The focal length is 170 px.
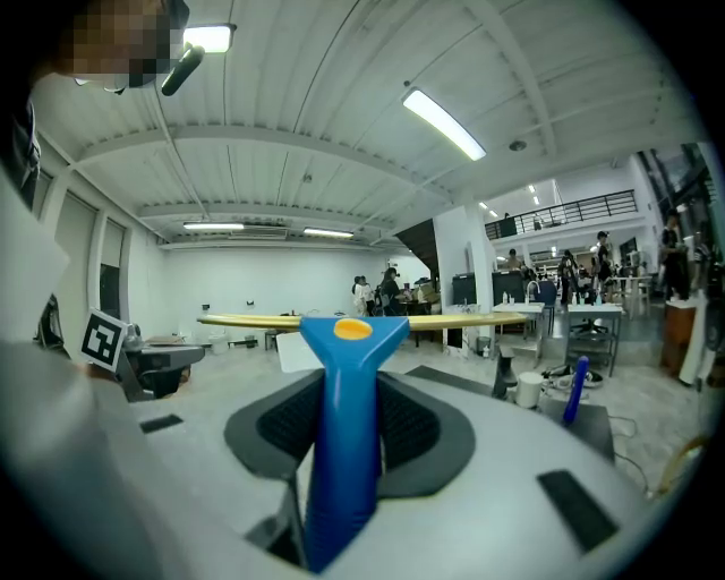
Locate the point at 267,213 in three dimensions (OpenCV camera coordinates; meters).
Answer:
(-1.552, -1.384, 2.795)

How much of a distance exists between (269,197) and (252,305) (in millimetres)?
2645

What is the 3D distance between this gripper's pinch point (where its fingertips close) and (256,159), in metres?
2.58

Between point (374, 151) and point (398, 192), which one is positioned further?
point (398, 192)

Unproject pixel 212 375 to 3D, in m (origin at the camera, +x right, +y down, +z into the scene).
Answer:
(-2.247, 1.386, 2.102)

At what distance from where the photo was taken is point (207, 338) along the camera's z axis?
3358 mm

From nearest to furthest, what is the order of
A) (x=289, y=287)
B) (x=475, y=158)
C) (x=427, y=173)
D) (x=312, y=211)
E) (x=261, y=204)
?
(x=475, y=158) → (x=427, y=173) → (x=261, y=204) → (x=312, y=211) → (x=289, y=287)

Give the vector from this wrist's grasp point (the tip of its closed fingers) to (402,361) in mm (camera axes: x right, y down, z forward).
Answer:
(800, 1109, 2435)

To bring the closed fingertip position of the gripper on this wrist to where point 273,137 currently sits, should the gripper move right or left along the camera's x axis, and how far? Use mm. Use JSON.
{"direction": "left", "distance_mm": 790}

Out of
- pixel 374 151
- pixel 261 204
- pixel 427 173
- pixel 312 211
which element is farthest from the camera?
pixel 312 211

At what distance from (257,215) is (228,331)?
112.82 inches

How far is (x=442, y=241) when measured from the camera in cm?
334.2

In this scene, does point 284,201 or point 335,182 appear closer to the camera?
point 335,182

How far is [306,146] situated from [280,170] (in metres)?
0.72

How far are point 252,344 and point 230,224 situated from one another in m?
2.77

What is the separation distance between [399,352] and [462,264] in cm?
260.5

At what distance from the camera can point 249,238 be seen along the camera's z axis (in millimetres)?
3510

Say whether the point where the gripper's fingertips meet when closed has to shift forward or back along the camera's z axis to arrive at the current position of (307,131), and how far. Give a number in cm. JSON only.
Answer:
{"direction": "forward", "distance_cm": 130.2}

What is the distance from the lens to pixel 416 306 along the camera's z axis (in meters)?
3.25

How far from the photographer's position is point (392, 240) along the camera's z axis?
5380 mm

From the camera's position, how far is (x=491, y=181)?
6.741 feet

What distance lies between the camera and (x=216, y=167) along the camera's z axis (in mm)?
1575

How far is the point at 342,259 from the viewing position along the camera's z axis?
5.14 m

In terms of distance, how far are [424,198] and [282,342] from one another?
3.51 metres

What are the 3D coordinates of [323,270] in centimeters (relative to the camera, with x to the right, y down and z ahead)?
(-84.9, -54.4, 484.9)

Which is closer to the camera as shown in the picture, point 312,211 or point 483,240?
point 483,240

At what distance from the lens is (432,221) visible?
12.011 feet
